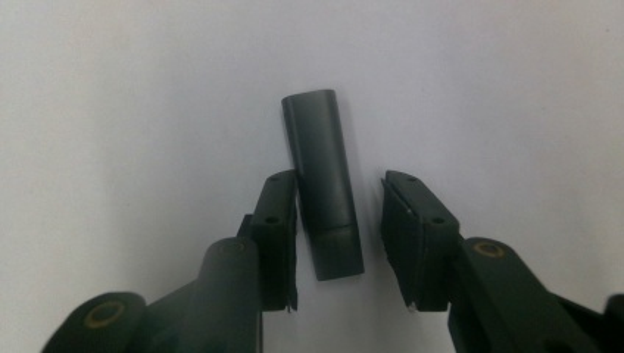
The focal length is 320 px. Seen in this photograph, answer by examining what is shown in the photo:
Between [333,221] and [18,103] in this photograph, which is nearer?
[333,221]

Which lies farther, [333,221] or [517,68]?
[517,68]

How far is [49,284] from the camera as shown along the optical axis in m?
0.11

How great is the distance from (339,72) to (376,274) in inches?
2.83

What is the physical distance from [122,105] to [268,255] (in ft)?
0.29

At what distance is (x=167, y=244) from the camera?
11.3 centimetres

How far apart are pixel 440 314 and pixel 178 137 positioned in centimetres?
11.0

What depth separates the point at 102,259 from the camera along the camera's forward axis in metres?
0.11

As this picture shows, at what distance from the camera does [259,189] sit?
0.11m

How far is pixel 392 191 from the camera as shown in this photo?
8.5 centimetres

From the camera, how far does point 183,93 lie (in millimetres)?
116

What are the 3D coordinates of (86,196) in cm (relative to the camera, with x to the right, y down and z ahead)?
(-8.2, 0.7, 11.5)

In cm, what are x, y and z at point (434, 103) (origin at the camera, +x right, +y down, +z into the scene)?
(4.3, -2.5, 11.2)

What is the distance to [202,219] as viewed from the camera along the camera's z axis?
0.11 m

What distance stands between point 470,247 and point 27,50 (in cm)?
16.2

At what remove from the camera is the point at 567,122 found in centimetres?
11.0

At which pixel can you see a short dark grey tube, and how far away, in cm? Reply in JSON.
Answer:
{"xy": [321, 177], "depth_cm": 9.0}
